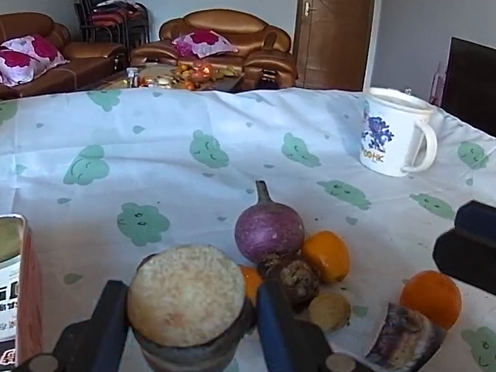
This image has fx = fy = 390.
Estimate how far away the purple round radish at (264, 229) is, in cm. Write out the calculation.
Real size ~ 4.8 cm
Opposite edges: (242, 253), (287, 205)
Apparent size = sqrt((287 - 242)**2 + (253 - 205)**2) = 66 px
Distance = focal length * real size / apparent size = 390 * 4.8 / 66 = 28.4 cm
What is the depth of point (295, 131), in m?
0.500
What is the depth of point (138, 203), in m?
0.357
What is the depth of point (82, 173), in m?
0.402
